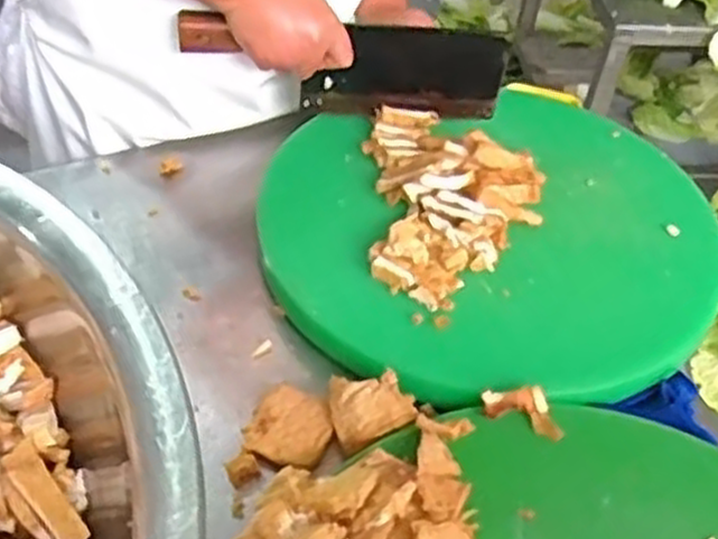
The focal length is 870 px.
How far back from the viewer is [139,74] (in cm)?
82.2

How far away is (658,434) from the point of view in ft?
2.01

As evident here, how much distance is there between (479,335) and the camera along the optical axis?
26.26 inches

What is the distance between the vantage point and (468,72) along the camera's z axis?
0.82 m

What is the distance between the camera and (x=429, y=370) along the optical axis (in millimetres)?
638

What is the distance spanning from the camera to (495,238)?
733 millimetres

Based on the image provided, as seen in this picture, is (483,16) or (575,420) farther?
(483,16)

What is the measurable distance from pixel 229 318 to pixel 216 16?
26.3cm

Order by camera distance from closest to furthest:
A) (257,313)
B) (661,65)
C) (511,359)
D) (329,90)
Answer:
(511,359) < (257,313) < (329,90) < (661,65)

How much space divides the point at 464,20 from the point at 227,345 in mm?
2365

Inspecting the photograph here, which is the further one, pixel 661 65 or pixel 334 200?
pixel 661 65

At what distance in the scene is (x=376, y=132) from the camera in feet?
2.74

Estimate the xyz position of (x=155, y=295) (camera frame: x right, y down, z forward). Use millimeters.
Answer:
(-172, 22, 736)

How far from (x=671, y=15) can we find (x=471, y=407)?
1.41 metres

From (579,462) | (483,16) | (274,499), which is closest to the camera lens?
(274,499)

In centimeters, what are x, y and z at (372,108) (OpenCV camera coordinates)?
(1.3, -15.7, 84.3)

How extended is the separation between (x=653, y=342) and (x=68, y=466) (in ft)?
1.47

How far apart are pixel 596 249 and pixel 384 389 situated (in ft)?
0.82

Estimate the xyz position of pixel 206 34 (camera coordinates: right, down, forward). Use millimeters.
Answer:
(-134, -208, 768)

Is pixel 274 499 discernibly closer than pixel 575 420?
Yes

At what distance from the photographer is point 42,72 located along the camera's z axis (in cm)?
87.9

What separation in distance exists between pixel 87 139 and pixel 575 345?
0.52 metres

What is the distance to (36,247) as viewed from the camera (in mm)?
520
